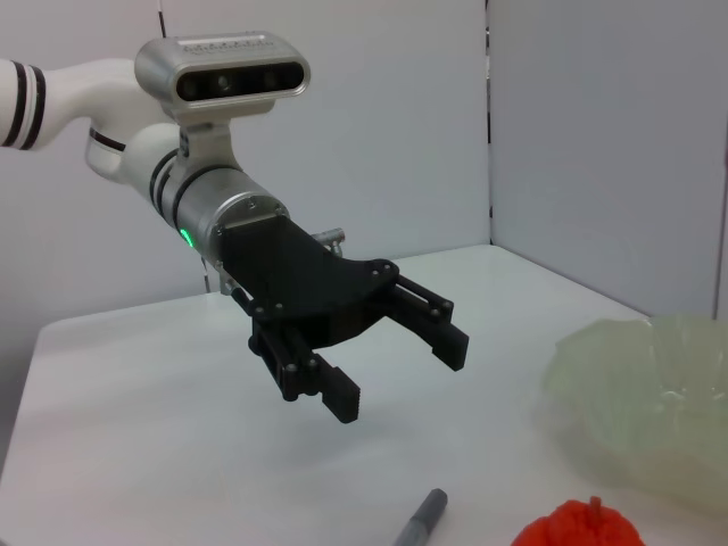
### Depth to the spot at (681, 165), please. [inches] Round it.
Approximately 25 in

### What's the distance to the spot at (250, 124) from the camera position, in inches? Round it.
Approximately 33 in

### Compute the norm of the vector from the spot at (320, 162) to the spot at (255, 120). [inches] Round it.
Approximately 4 in

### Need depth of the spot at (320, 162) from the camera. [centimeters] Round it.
Approximately 89 cm

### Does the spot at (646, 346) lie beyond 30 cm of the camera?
Yes

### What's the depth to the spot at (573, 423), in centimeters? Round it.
Approximately 53 cm

